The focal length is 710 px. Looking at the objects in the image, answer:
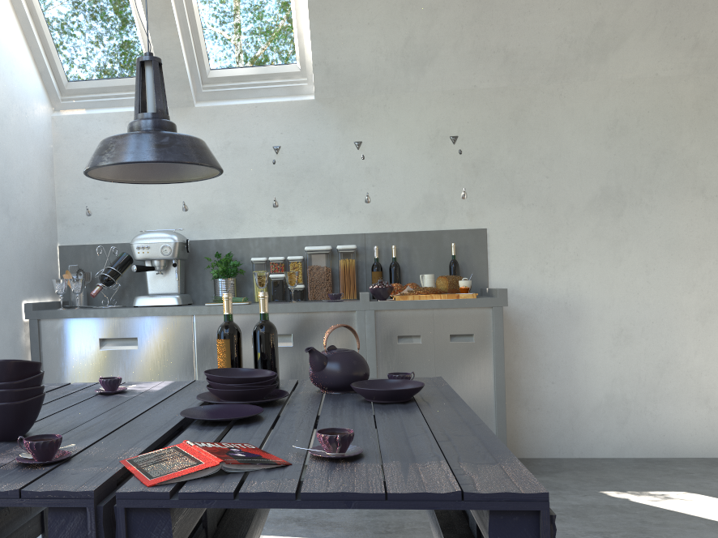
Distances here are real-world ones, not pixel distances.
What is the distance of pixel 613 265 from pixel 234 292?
7.81 feet

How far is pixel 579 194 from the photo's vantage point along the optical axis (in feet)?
15.4

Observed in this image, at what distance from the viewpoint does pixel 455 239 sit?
184 inches

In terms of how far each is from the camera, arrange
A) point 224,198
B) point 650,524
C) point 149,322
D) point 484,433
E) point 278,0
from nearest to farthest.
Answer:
point 484,433 → point 650,524 → point 149,322 → point 278,0 → point 224,198

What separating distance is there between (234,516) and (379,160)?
9.75ft

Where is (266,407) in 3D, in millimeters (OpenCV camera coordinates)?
(-281, 418, 2096)

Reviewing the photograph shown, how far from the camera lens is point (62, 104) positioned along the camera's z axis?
4710mm

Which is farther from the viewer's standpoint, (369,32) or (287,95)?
(287,95)

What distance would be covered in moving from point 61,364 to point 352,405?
8.73ft

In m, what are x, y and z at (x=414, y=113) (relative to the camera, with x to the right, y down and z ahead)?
(0.36, -0.99, 4.69)

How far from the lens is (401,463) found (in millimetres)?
1440

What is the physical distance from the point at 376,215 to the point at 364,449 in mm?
3206

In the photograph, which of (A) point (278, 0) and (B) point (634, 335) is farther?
(B) point (634, 335)

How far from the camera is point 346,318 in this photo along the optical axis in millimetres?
4118

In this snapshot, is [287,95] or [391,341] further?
[287,95]

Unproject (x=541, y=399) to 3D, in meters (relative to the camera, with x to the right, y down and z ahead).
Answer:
(1.15, 0.84, 4.66)

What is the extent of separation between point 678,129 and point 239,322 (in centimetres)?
295

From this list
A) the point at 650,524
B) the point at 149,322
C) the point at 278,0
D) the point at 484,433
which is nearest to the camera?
the point at 484,433

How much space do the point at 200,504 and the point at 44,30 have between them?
4076 millimetres

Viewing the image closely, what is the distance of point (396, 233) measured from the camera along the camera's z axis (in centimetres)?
466

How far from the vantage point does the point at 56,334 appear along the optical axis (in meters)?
4.10

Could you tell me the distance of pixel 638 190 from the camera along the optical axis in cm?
469

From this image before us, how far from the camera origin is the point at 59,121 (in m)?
4.67
